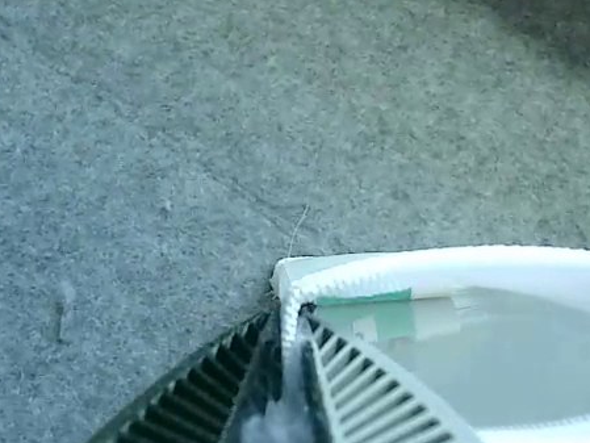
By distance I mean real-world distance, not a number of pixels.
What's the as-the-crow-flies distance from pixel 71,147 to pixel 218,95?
~0.095 m
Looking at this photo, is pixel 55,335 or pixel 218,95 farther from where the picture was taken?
Looks like pixel 218,95.
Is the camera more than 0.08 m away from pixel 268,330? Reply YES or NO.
YES
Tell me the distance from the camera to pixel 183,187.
Pixel 183,187 sits about 0.354 m away.
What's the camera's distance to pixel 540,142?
0.396 m or so.
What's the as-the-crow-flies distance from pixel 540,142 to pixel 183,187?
0.236 m
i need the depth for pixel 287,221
It's 0.352 m away.
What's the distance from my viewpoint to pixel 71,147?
Close to 0.357 m.
